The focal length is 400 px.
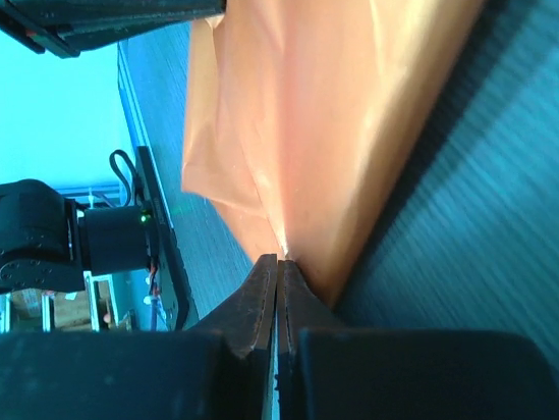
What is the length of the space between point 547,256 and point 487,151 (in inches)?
0.87

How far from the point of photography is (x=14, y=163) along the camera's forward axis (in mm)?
628

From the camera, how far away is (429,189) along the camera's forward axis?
0.296 ft

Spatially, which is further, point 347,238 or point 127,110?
point 127,110

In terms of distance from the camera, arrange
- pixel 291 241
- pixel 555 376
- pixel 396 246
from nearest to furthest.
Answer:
1. pixel 555 376
2. pixel 396 246
3. pixel 291 241

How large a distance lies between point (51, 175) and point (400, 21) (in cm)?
71.4

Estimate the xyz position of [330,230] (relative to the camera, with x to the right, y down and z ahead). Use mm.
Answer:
(15, 6, 117)

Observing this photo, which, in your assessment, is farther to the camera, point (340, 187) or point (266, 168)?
point (266, 168)

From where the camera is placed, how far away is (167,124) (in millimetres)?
328

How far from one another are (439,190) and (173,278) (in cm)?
27.9

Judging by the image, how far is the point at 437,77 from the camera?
0.082m

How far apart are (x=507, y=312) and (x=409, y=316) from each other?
0.028m

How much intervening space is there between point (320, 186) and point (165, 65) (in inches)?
9.56

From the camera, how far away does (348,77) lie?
0.343 ft

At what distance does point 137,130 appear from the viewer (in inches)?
18.65

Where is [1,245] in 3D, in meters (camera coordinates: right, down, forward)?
(-0.203, 0.026, 0.290)

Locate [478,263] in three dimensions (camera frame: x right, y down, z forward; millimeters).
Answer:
(40, 11, 80)

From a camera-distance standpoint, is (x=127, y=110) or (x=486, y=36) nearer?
(x=486, y=36)

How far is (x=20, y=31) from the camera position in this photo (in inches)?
6.99

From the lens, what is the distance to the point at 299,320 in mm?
86

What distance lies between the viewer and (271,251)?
162mm

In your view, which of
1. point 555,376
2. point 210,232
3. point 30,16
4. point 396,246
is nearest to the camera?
point 555,376

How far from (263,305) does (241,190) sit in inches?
3.56
